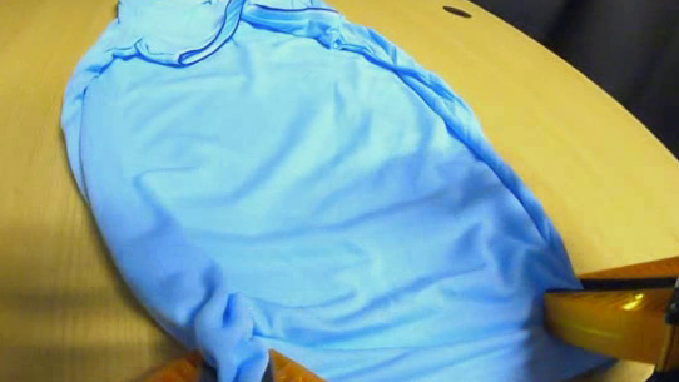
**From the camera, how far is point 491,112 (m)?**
Point 491,112 sits about 0.344 m away.

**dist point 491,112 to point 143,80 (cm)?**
Somewhere around 29.3 cm.

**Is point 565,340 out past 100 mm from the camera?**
Yes.

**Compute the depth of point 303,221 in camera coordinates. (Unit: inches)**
About 7.8 in from the camera.

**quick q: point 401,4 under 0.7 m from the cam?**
Yes.

